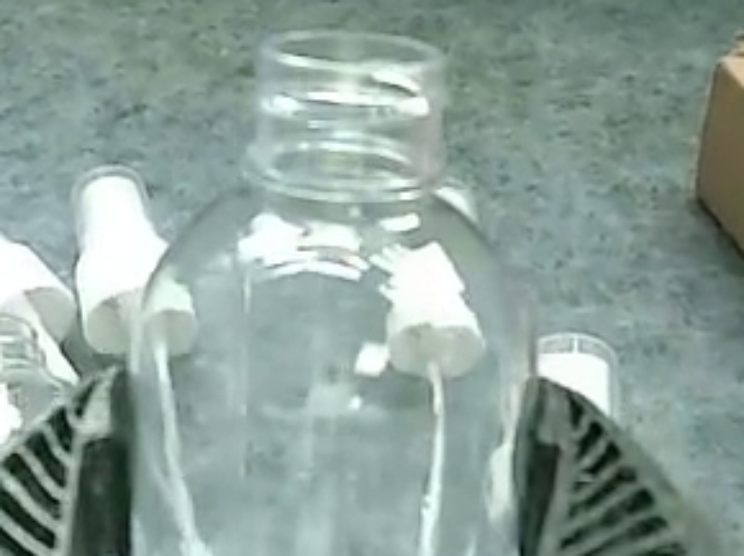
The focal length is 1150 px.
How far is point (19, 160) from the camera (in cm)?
29.1
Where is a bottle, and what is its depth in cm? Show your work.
Position in the image: (324, 536)
Endpoints: (133, 417), (508, 422)
Apparent size = √((508 - 133)² + (422 - 417)²) = 375 px
True size ≈ 3.9 cm
Depth = focal length × true size / apparent size = 1150 × 3.9 / 375 = 12.0 cm
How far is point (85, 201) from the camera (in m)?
0.26
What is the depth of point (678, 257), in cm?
25.4
